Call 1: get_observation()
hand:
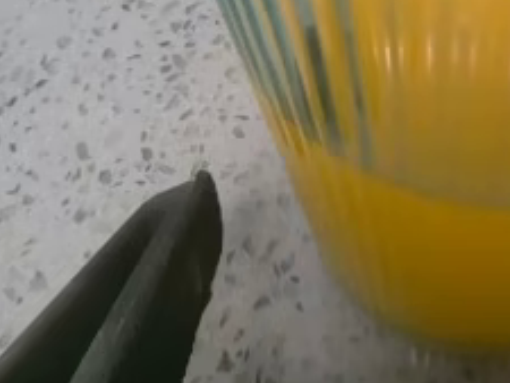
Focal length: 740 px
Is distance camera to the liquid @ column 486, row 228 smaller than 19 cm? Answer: Yep
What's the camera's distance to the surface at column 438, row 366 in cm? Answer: 13.8
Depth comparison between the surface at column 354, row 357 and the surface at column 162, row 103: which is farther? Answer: surface at column 162, row 103
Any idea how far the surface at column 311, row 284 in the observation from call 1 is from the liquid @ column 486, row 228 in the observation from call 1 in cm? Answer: 6.7
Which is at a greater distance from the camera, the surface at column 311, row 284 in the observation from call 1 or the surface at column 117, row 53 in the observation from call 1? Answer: surface at column 117, row 53 in the observation from call 1
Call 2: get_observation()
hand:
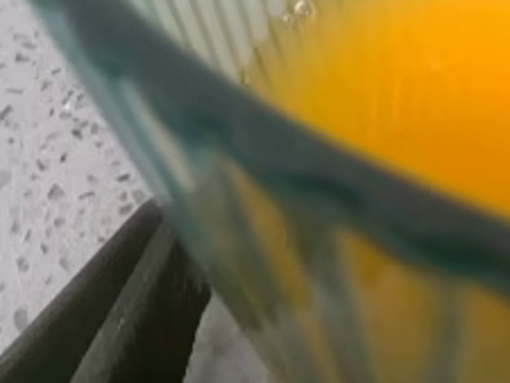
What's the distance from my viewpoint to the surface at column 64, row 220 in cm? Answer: 15.5
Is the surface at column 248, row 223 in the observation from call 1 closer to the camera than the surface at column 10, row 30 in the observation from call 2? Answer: Yep
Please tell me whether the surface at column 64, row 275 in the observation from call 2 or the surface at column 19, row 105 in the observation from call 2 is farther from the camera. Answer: surface at column 19, row 105 in the observation from call 2
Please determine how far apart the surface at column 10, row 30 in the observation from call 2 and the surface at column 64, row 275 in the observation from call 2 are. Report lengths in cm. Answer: 7.0
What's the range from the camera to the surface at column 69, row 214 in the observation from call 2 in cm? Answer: 15.6
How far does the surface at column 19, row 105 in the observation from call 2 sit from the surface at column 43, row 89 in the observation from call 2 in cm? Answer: 0.6
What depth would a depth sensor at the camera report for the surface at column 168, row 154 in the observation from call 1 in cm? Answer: 17.4
